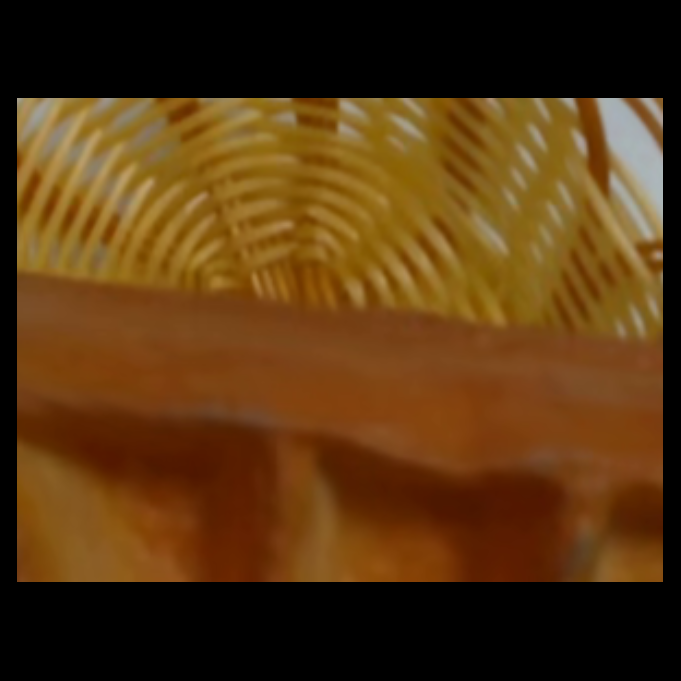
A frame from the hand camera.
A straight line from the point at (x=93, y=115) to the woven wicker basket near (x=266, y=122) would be 3 cm long.
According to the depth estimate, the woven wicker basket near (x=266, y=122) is 20 cm from the camera.
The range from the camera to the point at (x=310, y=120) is 20 cm.
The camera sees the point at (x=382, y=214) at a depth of 20 cm.
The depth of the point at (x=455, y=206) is 20 cm.
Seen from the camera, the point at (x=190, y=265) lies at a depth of 20 cm.
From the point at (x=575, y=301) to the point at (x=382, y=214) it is 4 cm.
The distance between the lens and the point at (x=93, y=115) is 20 cm.
